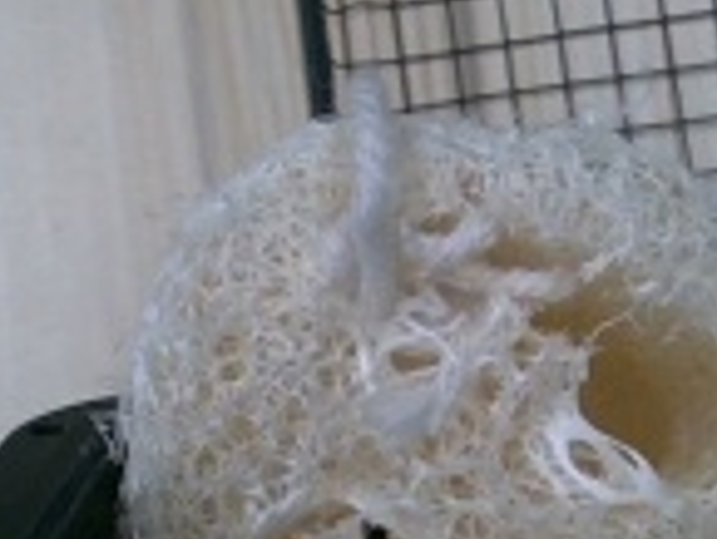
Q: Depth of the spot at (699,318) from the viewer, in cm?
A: 7.0 centimeters
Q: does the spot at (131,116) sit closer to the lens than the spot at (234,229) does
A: no
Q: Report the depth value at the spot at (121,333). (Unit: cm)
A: 25.8 centimeters
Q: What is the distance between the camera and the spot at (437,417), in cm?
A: 6.9 centimeters
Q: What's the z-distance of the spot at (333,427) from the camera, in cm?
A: 7.0 centimeters
